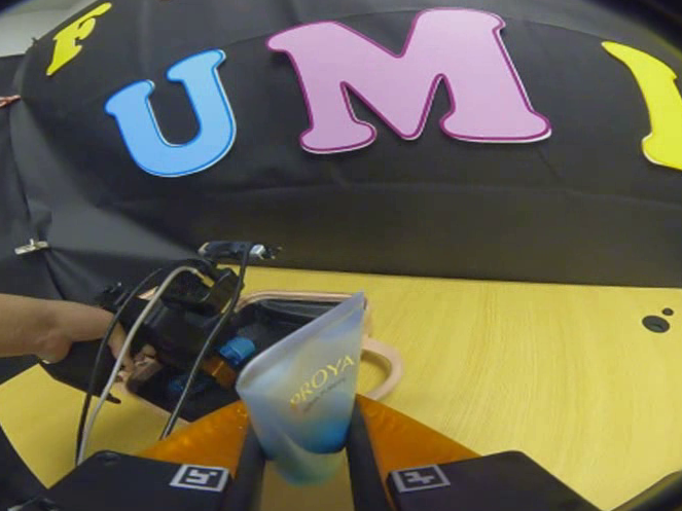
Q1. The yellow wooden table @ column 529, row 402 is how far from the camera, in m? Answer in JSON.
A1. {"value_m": 0.288}

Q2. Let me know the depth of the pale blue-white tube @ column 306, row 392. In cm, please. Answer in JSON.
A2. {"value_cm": 9.2}

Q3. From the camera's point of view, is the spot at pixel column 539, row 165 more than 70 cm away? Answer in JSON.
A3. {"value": false}

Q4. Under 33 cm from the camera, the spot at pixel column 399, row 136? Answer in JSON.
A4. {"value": false}

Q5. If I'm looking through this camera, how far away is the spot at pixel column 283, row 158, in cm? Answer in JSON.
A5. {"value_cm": 52.9}

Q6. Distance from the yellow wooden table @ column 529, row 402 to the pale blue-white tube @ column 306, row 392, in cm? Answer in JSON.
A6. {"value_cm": 33.4}

